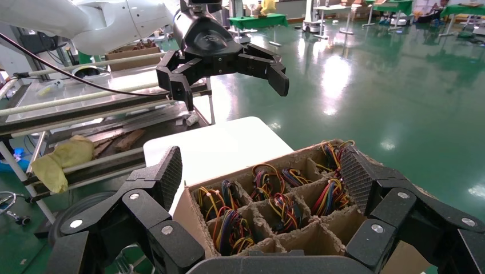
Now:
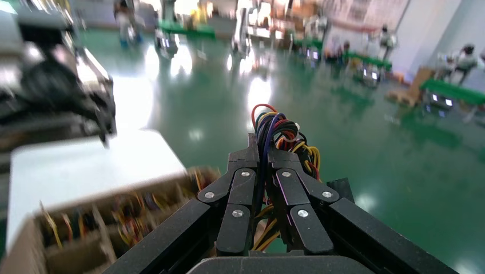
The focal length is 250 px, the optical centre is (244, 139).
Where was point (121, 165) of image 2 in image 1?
[229, 149]
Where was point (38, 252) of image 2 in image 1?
[201, 220]
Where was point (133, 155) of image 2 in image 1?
[237, 139]
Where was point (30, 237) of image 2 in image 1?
[192, 207]
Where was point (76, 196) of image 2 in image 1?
[197, 179]
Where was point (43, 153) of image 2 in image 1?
[161, 143]
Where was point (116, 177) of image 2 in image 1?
[227, 160]
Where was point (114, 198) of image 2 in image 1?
[252, 173]
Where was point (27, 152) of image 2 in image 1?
[150, 142]
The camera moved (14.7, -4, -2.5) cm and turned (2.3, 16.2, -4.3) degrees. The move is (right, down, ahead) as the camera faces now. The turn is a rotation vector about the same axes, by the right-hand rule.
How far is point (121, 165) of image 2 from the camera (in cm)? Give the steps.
Same point in image 1: (229, 149)
Lens distortion: small
Without the rotation = (229, 149) rotated by (-2.3, -16.2, 4.3) degrees = (154, 156)
Shift in x = 154 - 121 = 33 px
Pixels from centre = 154 - 244 = -90 px
Depth = (focal length · move right - pixels from centre · move ahead) / shift = (250 · 14.7 - (-90) · (-2.5)) / 33 = (3675 - 225) / 33 = 3450 / 33 = 104.5 cm
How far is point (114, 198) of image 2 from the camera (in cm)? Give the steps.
Same point in image 1: (252, 173)
Lens distortion: small
Without the rotation = (252, 173) rotated by (-2.3, -16.2, 4.3) degrees = (177, 182)
Shift in x = 177 - 114 = 63 px
Pixels from centre = 177 - 244 = -67 px
Depth = (focal length · move right - pixels from centre · move ahead) / shift = (250 · 14.7 - (-67) · (-2.5)) / 63 = (3675 - 167.5) / 63 = 3507.5 / 63 = 55.7 cm
